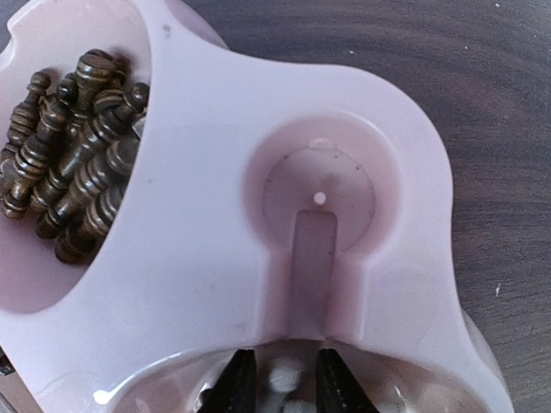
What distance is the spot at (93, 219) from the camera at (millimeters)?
96
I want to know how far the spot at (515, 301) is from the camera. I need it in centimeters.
9.7
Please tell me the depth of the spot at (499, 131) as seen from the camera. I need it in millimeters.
105
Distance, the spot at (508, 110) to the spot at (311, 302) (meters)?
0.125
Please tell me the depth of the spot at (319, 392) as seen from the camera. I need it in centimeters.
8.2
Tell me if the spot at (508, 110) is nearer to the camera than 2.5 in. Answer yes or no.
No.
